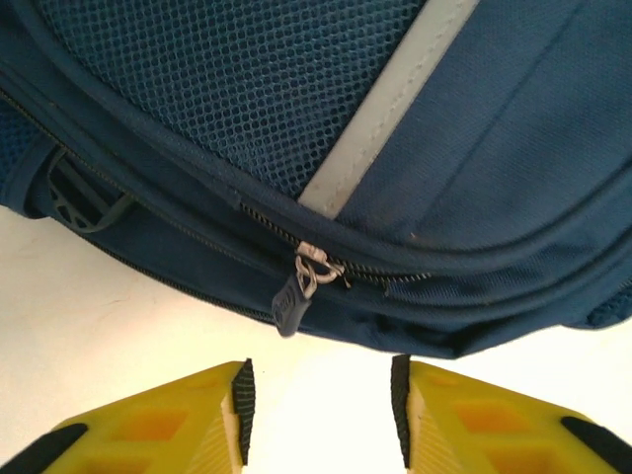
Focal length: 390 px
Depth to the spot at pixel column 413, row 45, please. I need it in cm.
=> around 9.5 centimetres
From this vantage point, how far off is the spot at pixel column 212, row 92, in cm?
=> around 9.7 centimetres
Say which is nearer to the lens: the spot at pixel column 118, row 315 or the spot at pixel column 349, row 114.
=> the spot at pixel column 349, row 114
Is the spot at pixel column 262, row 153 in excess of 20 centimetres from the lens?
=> no
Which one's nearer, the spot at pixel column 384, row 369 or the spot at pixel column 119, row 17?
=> the spot at pixel column 119, row 17
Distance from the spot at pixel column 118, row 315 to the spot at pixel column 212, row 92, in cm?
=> around 13.0 centimetres
